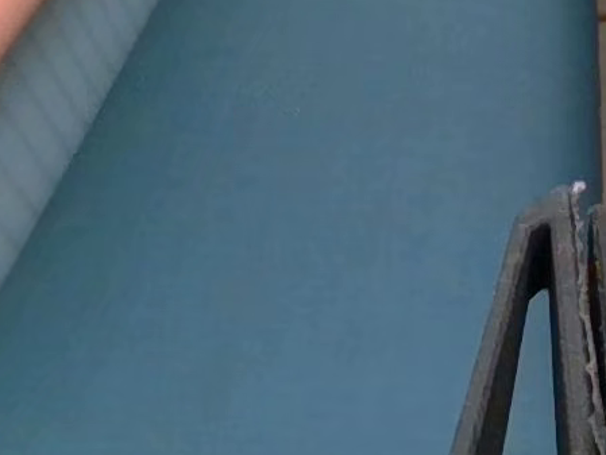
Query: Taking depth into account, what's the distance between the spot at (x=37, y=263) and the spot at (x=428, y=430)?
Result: ~38.5 centimeters
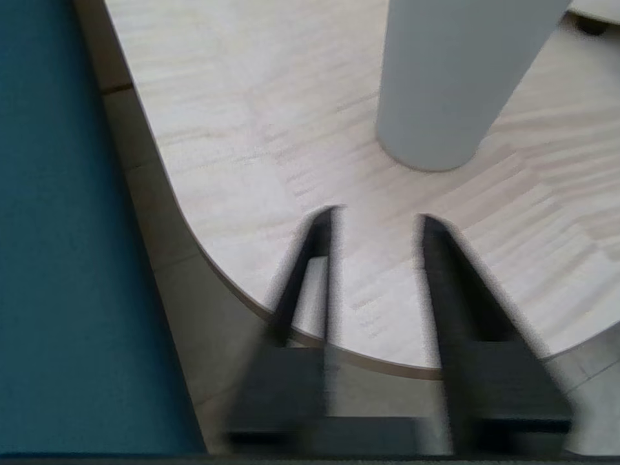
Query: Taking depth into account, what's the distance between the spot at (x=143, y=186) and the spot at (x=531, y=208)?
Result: ~108.4 centimeters
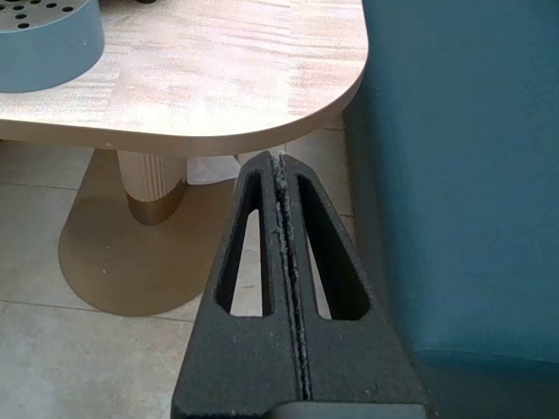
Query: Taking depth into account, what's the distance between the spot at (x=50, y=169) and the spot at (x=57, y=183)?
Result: ~5.8 centimeters
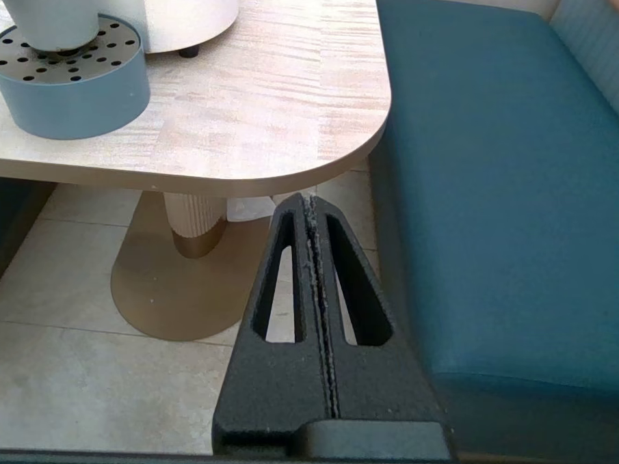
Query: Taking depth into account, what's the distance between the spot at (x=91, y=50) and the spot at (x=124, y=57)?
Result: ~3.4 centimeters
